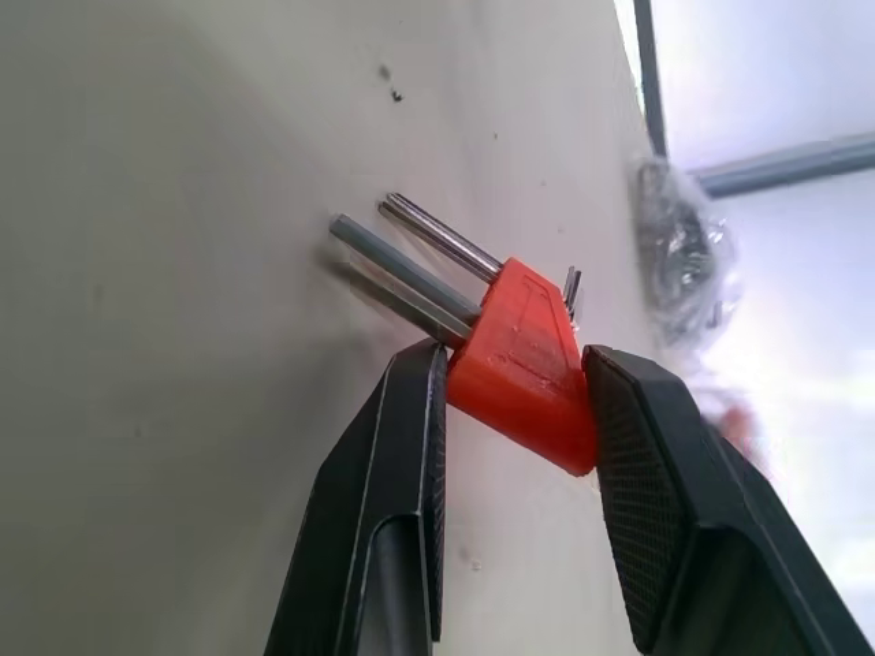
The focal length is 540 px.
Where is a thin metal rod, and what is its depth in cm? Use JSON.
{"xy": [345, 228], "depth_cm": 9.9}
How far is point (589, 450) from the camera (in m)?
0.088
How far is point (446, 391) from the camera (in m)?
0.088
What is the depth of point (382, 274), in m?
0.106
